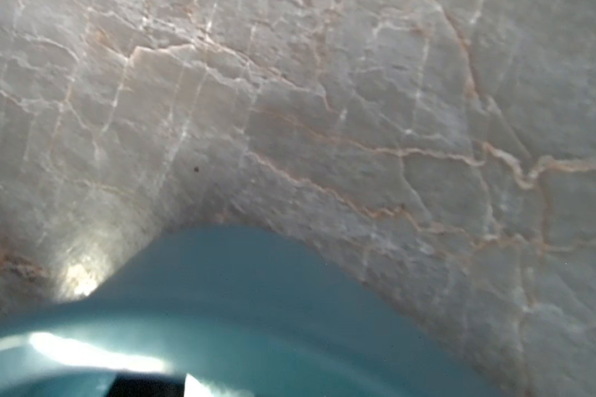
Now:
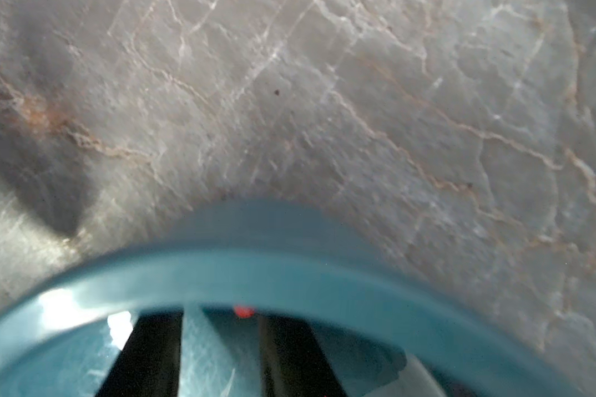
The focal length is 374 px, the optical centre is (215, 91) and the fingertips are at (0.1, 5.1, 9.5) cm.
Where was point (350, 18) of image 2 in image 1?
[244, 77]
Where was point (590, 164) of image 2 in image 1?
[509, 151]
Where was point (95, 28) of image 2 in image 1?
[11, 157]
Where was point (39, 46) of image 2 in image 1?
out of view
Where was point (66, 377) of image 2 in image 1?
out of view
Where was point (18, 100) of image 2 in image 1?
out of view
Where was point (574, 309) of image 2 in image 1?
[539, 300]
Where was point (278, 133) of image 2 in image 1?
[208, 208]
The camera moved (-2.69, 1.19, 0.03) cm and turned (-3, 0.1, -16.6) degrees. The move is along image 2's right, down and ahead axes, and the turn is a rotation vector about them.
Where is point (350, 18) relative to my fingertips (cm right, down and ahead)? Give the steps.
Match in image 1: (244, 77)
Lens distortion: small
Corrected for the turn = (244, 77) rotated by (3, -0.1, 16.6) degrees = (249, 66)
Disparity in x = 249 - 350 = -101 px
Pixels from centre = 249 - 215 = 34 px
Depth = (focal length · move right - pixels from centre · move ahead) / disparity = (374 · (-2.69) - 34 · 0.03) / (-101) = (-1006.06 - 1.02) / (-101) = -1007.08 / (-101) = 10.0 cm
Right of the camera ≈ 3.6 cm
Down from the camera ≈ -1.8 cm
Offset = (right, down, depth) - fingertips = (3.6, -1.8, 10.0) - (0.1, 5.1, 9.5) = (3.5, -6.9, 0.5) cm
If I closed now, would that point be between the fingertips? no
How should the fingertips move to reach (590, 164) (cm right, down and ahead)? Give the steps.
Match in image 1: (509, 151)
Lens distortion: small
Corrected for the turn = (509, 151) rotated by (3, -0.1, 16.6) degrees = (478, 211)
Disparity in x = 478 - 590 = -112 px
Pixels from centre = 478 - 215 = 263 px
Depth = (focal length · move right - pixels from centre · move ahead) / disparity = (374 · (-2.69) - 263 · 0.03) / (-112) = (-1006.06 - 7.89) / (-112) = -1013.95 / (-112) = 9.1 cm
Right of the camera = (x - centre x) · depth / focal length = (590 - 215) · 9.1 / 374 = 9.1 cm
Down from the camera = (y - centre y) · depth / focal length = (164 - 91) · 9.1 / 374 = 1.8 cm
Offset = (right, down, depth) - fingertips = (9.1, 1.8, 9.1) - (0.1, 5.1, 9.5) = (9.0, -3.3, -0.4) cm
If I closed now, would that point be between the fingertips? no
